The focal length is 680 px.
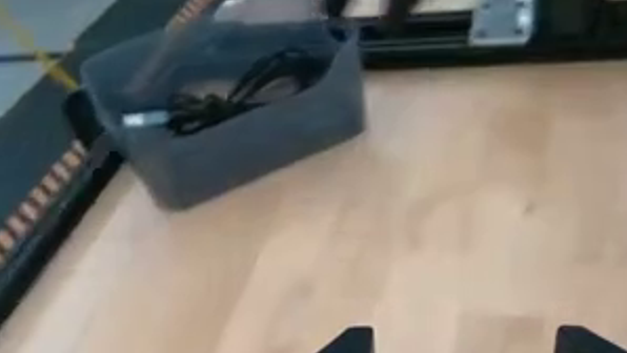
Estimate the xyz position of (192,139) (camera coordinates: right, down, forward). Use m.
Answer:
(-0.082, -0.024, 0.496)

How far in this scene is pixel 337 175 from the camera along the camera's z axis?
519 millimetres

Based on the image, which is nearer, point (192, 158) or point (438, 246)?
point (438, 246)

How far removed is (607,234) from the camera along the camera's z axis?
15.87 inches

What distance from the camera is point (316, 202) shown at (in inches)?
19.64

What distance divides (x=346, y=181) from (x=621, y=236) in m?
0.201

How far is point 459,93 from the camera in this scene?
1.858ft

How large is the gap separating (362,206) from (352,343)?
38.6 cm

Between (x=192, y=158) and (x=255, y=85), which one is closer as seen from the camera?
(x=192, y=158)

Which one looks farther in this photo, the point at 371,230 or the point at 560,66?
the point at 560,66

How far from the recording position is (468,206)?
17.90 inches

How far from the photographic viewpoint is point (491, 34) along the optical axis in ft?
1.937

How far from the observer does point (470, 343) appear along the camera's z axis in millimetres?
365

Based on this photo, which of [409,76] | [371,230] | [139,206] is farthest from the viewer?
[409,76]

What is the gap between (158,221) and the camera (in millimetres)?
526

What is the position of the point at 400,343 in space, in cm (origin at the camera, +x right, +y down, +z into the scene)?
(5.0, 9.5, 37.7)

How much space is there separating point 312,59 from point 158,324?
249 mm

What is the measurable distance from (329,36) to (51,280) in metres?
0.279

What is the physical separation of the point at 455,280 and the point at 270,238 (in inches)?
5.45

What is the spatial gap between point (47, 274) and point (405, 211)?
0.258m

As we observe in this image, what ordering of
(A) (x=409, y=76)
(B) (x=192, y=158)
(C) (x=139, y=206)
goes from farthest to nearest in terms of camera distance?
(A) (x=409, y=76) > (C) (x=139, y=206) > (B) (x=192, y=158)

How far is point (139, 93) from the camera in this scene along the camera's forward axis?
57.1 cm

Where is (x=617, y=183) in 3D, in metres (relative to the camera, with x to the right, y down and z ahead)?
(0.203, 0.004, 0.435)
